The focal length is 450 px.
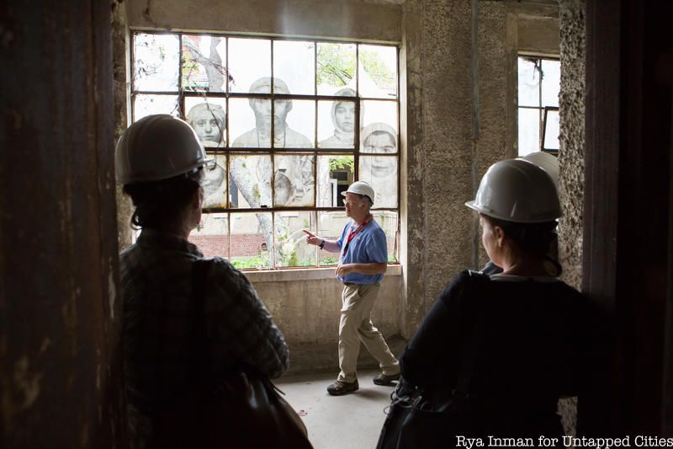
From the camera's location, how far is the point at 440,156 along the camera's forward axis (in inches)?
183

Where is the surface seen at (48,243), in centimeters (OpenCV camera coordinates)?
(-36, 2, 56)

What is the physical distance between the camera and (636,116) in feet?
3.45

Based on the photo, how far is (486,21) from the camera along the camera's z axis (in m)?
4.69

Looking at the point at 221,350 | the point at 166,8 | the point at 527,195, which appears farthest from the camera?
the point at 166,8

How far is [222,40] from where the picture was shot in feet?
14.2

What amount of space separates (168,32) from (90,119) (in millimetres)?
4011

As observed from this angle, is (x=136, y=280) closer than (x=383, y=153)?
Yes

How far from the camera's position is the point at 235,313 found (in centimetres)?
107

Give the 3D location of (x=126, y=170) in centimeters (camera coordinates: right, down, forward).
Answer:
(-57, -15, 122)

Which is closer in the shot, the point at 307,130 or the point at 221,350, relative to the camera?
the point at 221,350

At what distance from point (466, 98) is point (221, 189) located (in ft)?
8.80

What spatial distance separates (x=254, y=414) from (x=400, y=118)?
4.11 meters

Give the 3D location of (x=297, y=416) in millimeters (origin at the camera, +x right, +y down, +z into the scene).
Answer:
(-99, 485, 1132)

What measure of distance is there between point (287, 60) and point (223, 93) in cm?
72

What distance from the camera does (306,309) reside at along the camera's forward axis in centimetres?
453

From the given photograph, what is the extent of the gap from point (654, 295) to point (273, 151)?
3791 millimetres

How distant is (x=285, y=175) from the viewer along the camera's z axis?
178 inches

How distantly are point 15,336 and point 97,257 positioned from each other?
228mm

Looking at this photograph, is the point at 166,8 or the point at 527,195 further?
the point at 166,8

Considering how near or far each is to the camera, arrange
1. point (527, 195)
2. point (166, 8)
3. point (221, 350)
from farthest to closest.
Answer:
point (166, 8), point (527, 195), point (221, 350)

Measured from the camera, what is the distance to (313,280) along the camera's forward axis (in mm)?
4523

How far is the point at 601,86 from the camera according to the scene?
1.17 m
